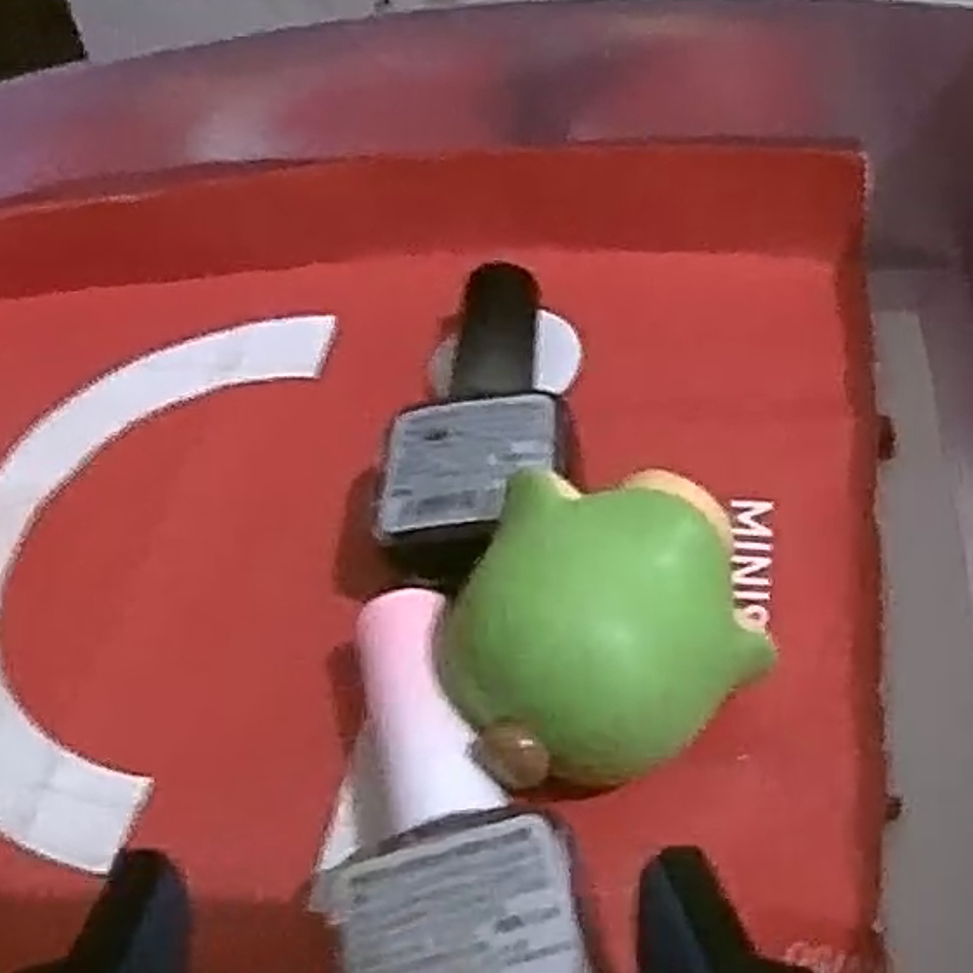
<question>If your eyes travel up the frame, which of the green toy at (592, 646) or the pink polish bottle at (467, 953) is the final one they meet?</question>
<answer>The green toy.</answer>
<question>If fog creeps into the image from the bottom edge, which of the green toy or the pink polish bottle at (467, 953) is swallowed first?</question>
<answer>The pink polish bottle.</answer>
